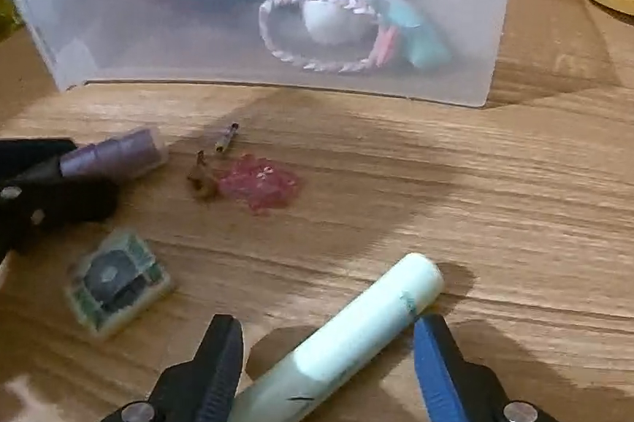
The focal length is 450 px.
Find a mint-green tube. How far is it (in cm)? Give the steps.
Position in the image: (333, 353)
Endpoints: (296, 346), (334, 393)
Apparent size = √((334 − 296)² + (393 − 346)²) = 60 px
Real size ≈ 1.6 cm
Distance = focal length × real size / apparent size = 450 × 1.6 / 60 = 12.0 cm
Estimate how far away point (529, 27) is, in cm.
23.8
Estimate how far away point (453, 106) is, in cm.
19.5
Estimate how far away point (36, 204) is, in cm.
13.5
